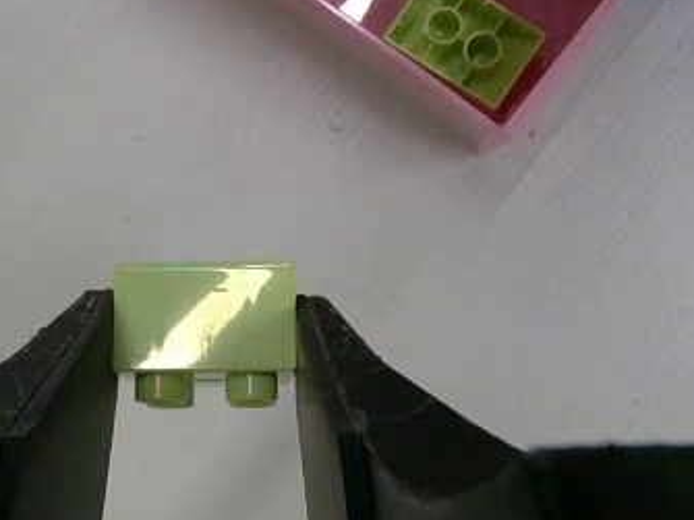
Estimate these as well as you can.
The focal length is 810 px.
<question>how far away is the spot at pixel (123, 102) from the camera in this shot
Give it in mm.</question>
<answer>Looking through the camera, the spot at pixel (123, 102) is about 325 mm away.</answer>
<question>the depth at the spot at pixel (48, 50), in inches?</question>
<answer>Along the camera's viewing axis, the spot at pixel (48, 50) is 12.8 in out.</answer>
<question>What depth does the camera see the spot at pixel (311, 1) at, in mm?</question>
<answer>Seen from the camera, the spot at pixel (311, 1) lies at a depth of 251 mm.</answer>
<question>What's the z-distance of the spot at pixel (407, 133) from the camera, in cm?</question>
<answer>The estimated depth of the spot at pixel (407, 133) from the camera is 32.0 cm.</answer>
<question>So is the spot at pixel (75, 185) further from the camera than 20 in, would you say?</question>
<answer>no</answer>
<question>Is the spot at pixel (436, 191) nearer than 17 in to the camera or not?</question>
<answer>yes</answer>
